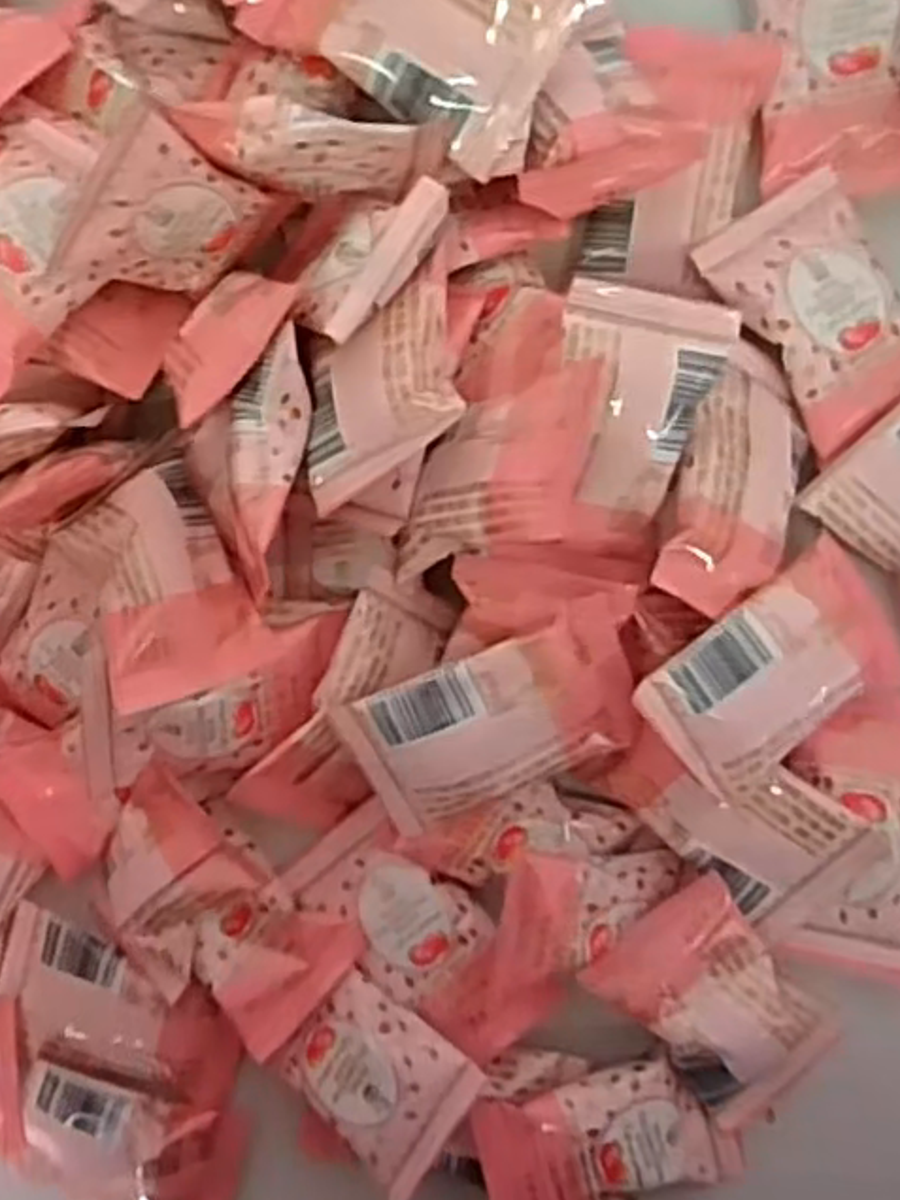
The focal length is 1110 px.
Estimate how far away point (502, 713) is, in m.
0.25
